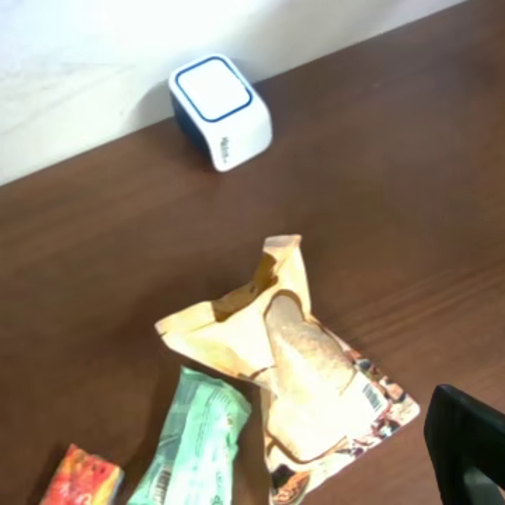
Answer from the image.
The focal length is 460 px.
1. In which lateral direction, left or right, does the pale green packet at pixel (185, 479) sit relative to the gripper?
left
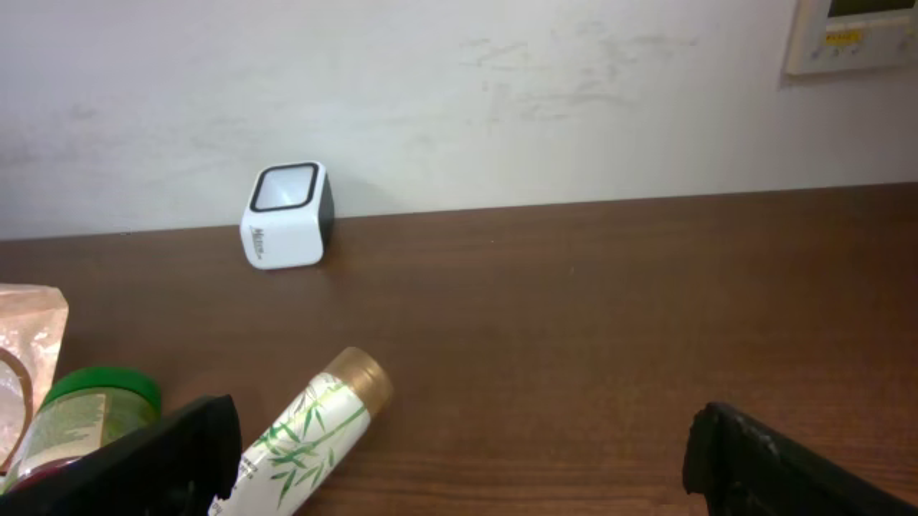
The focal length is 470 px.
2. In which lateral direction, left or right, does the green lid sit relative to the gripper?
left
